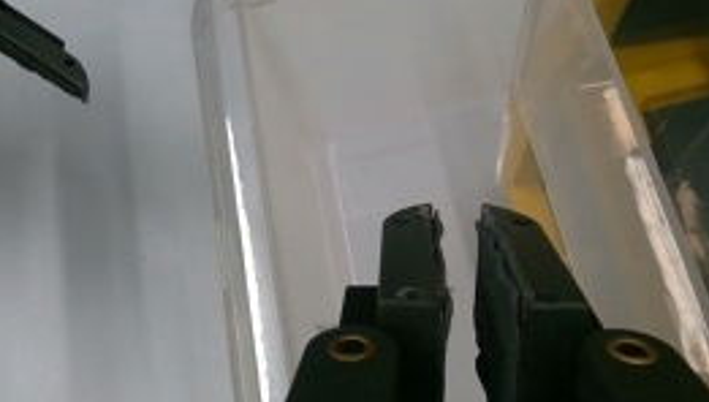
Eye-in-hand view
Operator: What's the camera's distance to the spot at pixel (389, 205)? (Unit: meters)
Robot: 0.318 meters
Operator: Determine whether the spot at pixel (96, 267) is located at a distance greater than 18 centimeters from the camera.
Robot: Yes
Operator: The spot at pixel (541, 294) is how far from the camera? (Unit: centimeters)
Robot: 7.3 centimeters
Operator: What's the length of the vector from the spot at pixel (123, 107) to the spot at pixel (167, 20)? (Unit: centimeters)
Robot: 6.3 centimeters
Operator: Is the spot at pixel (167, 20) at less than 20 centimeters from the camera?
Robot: No
